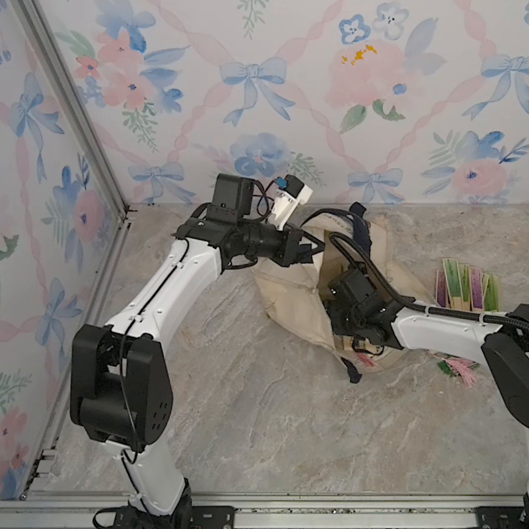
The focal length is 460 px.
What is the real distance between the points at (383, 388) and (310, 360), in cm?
16.1
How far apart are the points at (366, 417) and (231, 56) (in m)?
0.79
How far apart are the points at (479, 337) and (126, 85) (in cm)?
88.8
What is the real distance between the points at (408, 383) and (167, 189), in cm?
79.8
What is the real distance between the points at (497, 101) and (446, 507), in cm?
84.4
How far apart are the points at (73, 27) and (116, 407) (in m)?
0.79
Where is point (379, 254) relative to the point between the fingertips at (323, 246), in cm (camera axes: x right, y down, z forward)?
11.2, 1.4, 7.5
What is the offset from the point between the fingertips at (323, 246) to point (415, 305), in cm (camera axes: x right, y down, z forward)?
13.7, 9.3, -13.5
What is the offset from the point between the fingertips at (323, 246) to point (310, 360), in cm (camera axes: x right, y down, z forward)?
-2.5, 23.6, 12.9
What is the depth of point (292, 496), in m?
0.81
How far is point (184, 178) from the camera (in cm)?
120.6
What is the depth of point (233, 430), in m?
0.87
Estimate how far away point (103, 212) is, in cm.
119.9
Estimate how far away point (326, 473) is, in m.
0.82
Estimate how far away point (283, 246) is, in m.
0.75
